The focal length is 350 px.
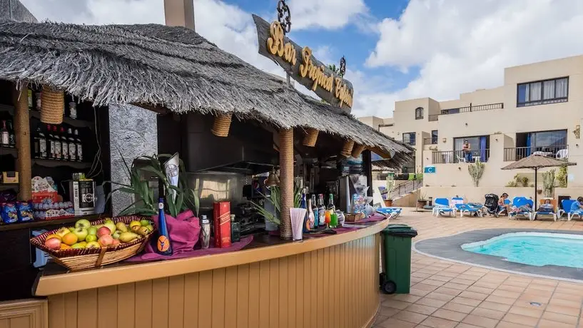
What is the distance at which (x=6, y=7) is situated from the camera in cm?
523

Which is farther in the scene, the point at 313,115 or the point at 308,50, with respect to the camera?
the point at 308,50

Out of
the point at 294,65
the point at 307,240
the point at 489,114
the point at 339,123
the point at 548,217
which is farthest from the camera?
the point at 489,114

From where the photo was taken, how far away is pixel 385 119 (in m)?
38.2

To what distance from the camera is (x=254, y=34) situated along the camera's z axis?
400cm

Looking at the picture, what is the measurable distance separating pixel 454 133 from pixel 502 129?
281 cm

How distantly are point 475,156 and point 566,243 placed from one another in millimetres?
11492

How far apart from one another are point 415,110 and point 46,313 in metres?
31.7

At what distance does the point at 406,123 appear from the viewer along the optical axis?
30719 mm

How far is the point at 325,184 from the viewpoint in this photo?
6.14 m

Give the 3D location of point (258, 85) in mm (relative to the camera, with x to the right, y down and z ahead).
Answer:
(-295, -703, 3184)

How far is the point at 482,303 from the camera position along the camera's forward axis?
15.7 ft

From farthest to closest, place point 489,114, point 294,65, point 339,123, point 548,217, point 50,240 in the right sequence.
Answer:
point 489,114, point 548,217, point 294,65, point 339,123, point 50,240

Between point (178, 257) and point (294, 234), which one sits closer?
point (178, 257)

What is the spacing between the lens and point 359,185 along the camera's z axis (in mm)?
4582

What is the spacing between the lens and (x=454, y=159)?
21875mm

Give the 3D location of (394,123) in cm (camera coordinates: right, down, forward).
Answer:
(925, -363, 3186)

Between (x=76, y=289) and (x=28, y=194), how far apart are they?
2.70 metres

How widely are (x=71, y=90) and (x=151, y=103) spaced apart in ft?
1.59

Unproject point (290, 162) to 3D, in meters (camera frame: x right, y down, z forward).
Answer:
(-0.01, -0.02, 3.06)

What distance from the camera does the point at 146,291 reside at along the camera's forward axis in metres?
2.08

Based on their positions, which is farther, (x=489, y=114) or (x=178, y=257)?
(x=489, y=114)

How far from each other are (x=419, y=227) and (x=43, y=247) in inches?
470
